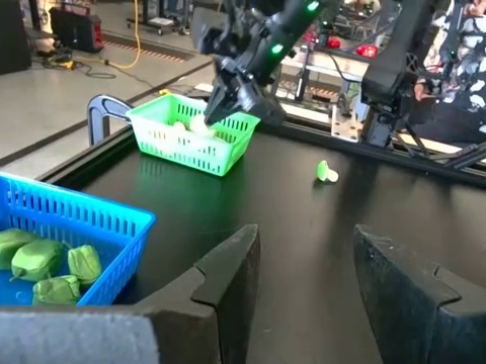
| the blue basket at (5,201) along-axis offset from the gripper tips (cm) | 15.9 |
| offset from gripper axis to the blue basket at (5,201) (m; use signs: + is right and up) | -0.247, -0.053 |
